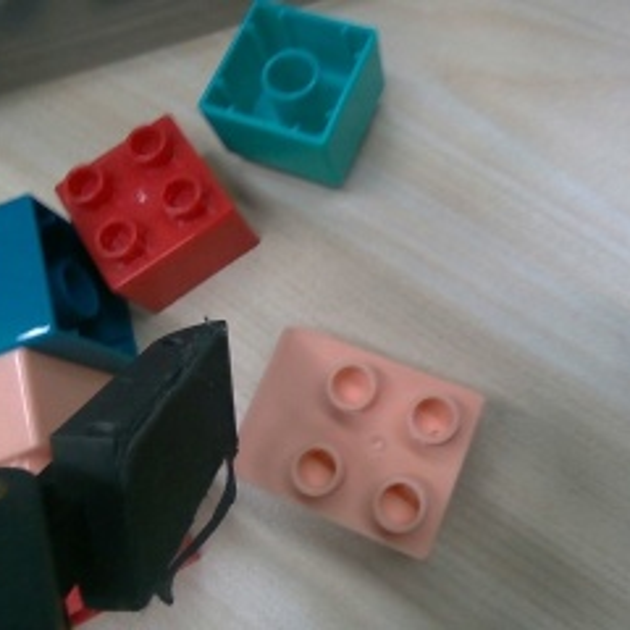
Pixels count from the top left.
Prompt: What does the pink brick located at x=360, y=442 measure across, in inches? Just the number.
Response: 1.7

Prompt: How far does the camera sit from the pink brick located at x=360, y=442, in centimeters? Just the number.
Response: 10.9

